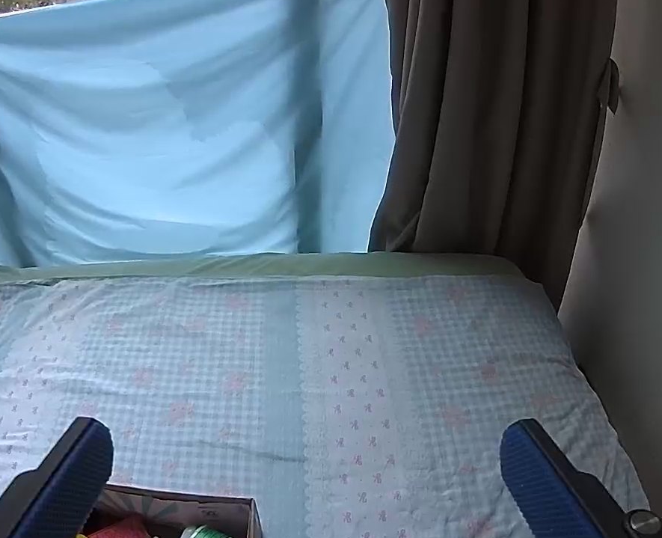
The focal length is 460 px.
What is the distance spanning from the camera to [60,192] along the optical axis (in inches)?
44.29

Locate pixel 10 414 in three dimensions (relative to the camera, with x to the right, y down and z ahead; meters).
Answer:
(-0.571, 0.255, 0.645)

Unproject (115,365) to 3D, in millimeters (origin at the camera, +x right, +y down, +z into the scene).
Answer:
(-390, 173, 756)

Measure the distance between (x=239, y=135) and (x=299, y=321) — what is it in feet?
1.661

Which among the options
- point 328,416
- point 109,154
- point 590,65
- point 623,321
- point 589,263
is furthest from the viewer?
point 109,154

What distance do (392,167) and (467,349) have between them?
0.409 m

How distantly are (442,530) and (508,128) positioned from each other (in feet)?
2.503

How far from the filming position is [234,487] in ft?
1.929

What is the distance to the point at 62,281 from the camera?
3.049 ft

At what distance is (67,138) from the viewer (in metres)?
1.027

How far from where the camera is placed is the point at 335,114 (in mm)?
1065

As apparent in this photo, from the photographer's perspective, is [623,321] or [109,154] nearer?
[623,321]

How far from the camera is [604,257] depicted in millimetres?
897

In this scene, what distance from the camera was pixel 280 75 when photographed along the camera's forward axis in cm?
99.6

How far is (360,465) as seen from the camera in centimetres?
62.1

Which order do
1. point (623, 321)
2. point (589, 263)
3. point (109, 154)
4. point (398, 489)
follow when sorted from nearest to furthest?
point (398, 489) < point (623, 321) < point (589, 263) < point (109, 154)

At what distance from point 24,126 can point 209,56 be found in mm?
553

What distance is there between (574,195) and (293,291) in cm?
65.6

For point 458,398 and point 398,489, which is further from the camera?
point 458,398

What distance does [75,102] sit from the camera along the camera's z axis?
0.973 meters

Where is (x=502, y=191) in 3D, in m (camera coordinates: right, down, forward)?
(0.387, -0.176, 0.979)

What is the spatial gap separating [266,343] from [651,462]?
79.3cm

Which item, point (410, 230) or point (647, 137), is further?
point (410, 230)
